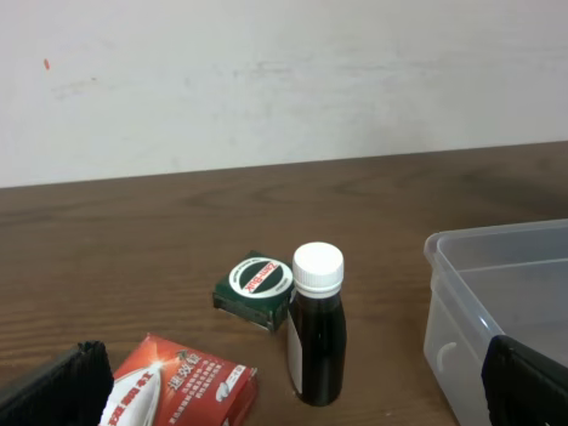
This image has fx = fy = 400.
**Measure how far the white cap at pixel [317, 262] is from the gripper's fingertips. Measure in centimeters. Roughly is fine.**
The white cap at pixel [317, 262] is 13 centimeters away.

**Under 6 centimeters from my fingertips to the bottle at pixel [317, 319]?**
no

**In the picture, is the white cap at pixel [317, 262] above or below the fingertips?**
The white cap at pixel [317, 262] appears above the fingertips in the picture.

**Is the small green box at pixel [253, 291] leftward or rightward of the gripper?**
Left, that's it.

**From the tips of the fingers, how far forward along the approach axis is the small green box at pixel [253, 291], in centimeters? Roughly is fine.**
20 centimeters ahead.

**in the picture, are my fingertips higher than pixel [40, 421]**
Yes.

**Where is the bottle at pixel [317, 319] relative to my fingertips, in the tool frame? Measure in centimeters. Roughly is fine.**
In the end effector's own frame, reaching the bottle at pixel [317, 319] takes a move of 2 centimeters to the right, 8 centimeters down and 11 centimeters forward.

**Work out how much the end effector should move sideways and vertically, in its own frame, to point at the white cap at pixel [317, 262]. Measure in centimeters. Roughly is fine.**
To center the white cap at pixel [317, 262] on the tool axis, the gripper moves 2 centimeters to the right and 5 centimeters down.

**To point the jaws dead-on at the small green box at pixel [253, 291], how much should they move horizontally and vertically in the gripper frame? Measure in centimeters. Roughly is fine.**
Aligning the claw with the small green box at pixel [253, 291] in the end effector's frame takes 3 centimeters to the left and 13 centimeters down.

